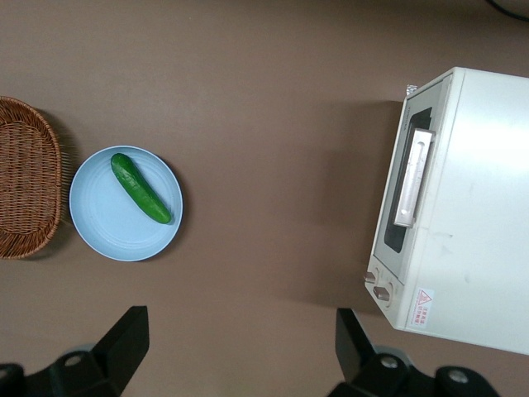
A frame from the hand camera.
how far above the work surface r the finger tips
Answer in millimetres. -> The drop is 481 mm.
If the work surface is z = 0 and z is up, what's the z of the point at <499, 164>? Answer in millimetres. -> Its height is 208 mm.
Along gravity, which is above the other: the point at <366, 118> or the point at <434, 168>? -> The point at <434, 168> is higher.
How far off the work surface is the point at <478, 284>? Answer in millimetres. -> Its height is 210 mm.
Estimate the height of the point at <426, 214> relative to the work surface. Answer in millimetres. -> Its height is 207 mm.
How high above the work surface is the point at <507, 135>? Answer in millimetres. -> Its height is 207 mm.
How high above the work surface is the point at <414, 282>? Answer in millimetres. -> Its height is 208 mm.
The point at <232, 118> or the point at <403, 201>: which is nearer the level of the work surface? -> It's the point at <232, 118>.
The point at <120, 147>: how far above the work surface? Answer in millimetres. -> Its height is 27 mm.
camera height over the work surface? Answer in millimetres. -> The camera is at 630 mm.
